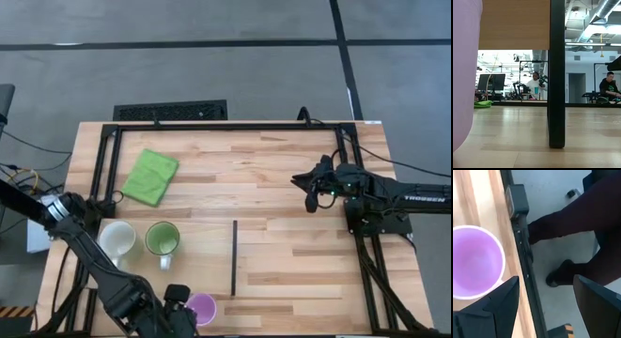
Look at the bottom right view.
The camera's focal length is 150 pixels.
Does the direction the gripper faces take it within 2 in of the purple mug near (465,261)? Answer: no
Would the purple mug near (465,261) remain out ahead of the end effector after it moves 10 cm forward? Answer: yes
